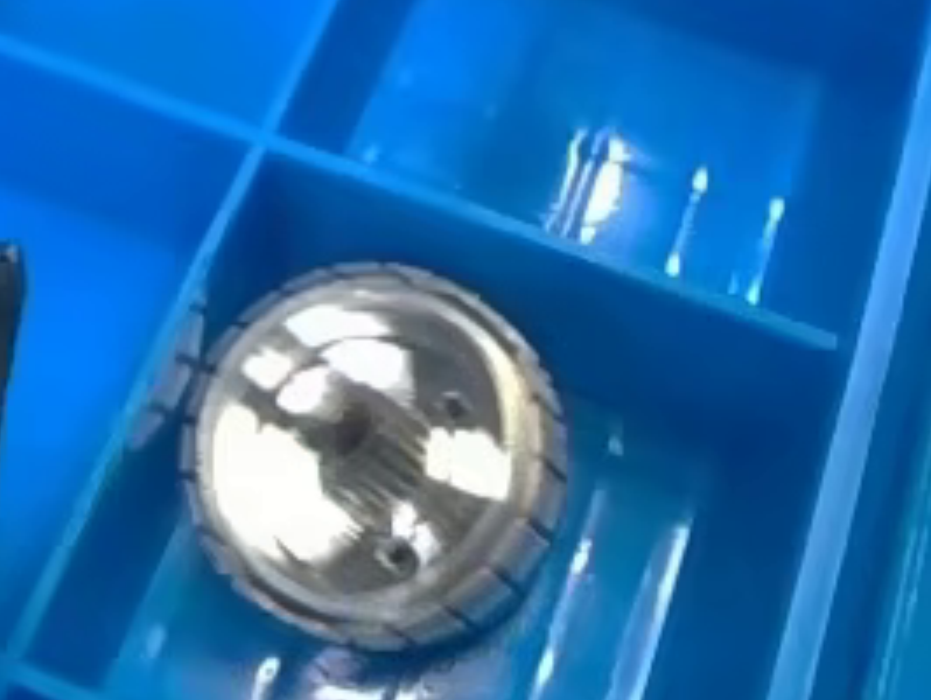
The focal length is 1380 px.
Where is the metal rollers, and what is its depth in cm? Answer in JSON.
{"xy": [376, 460], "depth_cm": 12.5}
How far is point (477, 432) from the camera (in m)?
0.124
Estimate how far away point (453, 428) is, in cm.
12.5
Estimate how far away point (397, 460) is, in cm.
12.5
